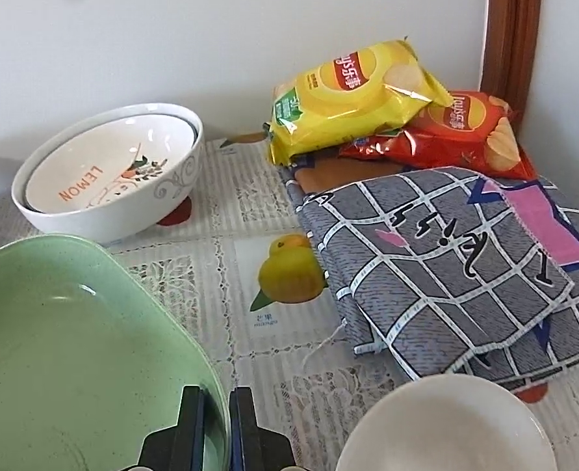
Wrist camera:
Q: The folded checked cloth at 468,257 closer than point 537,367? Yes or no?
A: no
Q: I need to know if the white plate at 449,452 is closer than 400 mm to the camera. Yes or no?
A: yes
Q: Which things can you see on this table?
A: I can see a green dish, a white bowl with a fruit design, another white round dish, a yellow snack bag, a red snack bag and a folded grey checked cloth on a patterned tablecloth.
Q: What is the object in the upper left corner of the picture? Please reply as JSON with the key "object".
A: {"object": "white bowl with a fruit design and lettering inside"}
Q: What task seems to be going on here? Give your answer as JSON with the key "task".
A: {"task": "a gripper seems to be handling the green dish at its tips"}
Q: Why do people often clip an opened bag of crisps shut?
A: To keep them from going stale.
